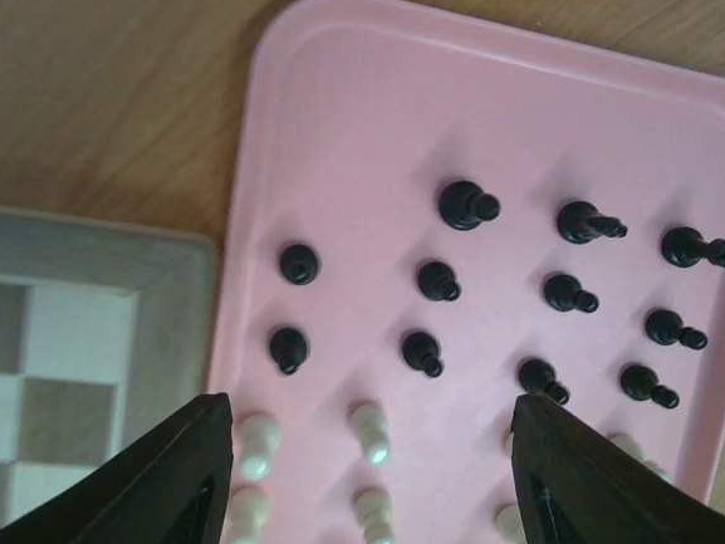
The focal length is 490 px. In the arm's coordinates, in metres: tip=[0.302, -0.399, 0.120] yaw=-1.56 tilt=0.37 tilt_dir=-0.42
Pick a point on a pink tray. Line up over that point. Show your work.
Pink tray: pixel (383, 99)
Spot straight below the gripper: (332, 310)
Error right in the image ≈ 0.020 m
Error up in the image ≈ 0.082 m
Image right, in the arm's axes = (cos(yaw), sin(yaw)) = (cos(-1.56), sin(-1.56)) = (0.011, -1.000)
Image up, in the arm's axes = (-sin(yaw), cos(yaw)) = (1.000, 0.011)
Move = error right · image right + error up · image up = 0.020 · (0.011, -1.000) + 0.082 · (1.000, 0.011) = (0.082, -0.019) m
Target = tip + move = (0.302, -0.399) + (0.082, -0.019) = (0.384, -0.418) m
Distance to move = √(0.082² + (-0.019)²) = 0.084 m
Lined up already (within 0.02 m)? 0.084 ≥ 0.02, so no
